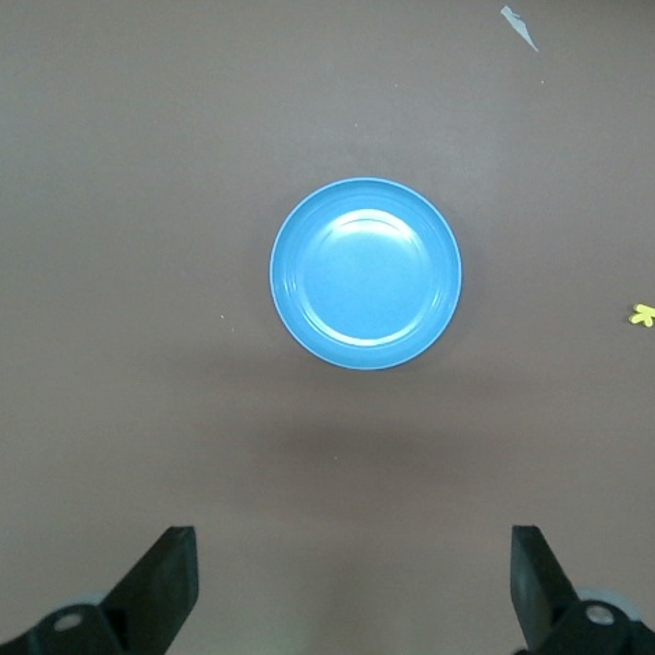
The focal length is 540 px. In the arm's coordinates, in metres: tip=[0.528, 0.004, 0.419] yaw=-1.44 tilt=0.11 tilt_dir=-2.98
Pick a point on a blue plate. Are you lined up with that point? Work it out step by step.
Blue plate: at (365, 267)
Where the gripper would land: (378, 317)
Offset right in the image ≈ -0.012 m
Offset up in the image ≈ 0.054 m
Image right, in the arm's axes = (cos(yaw), sin(yaw)) = (cos(-1.44), sin(-1.44)) = (0.130, -0.991)
Image up, in the arm's axes = (-sin(yaw), cos(yaw)) = (0.991, 0.130)
Move = offset right × image right + offset up × image up = -0.012 × (0.130, -0.991) + 0.054 × (0.991, 0.130) = (0.052, 0.019) m
Goal = tip + move = (0.528, 0.004) + (0.052, 0.019) = (0.580, 0.023) m
Length of the move = √(0.052² + 0.019²) = 0.055 m
Lined up (within 0.02 m)? 0.055 ≥ 0.02, so no
